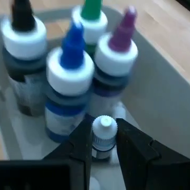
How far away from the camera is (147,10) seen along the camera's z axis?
1.161 feet

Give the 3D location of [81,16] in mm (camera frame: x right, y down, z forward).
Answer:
(-10, -56, 122)

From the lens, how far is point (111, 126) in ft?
0.303

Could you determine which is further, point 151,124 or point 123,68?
point 151,124

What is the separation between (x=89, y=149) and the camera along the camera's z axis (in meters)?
0.074

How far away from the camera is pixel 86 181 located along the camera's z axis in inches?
2.61

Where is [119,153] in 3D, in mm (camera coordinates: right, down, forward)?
(13, 31, 92)

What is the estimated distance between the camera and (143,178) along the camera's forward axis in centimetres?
6.5

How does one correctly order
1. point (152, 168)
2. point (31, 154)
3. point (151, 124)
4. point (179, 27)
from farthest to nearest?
point (179, 27)
point (151, 124)
point (31, 154)
point (152, 168)

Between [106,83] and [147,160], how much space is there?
2.64 inches

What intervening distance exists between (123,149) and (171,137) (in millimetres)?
95

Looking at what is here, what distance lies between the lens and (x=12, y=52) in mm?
112

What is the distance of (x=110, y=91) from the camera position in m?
0.127

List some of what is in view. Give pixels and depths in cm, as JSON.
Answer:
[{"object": "tiny bottle", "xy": [103, 135], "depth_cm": 9.2}]

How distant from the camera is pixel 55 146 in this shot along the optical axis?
16.6 cm

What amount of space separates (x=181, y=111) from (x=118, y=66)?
7.4cm

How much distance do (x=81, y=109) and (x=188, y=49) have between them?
0.860 feet

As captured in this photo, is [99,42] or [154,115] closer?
[99,42]
